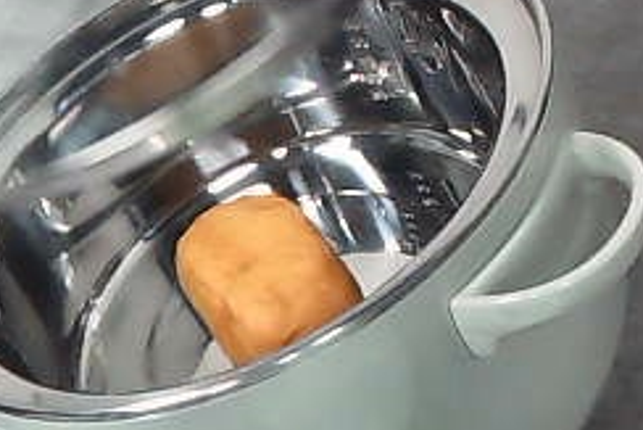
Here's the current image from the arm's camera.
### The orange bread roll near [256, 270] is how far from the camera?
Around 0.412 metres.

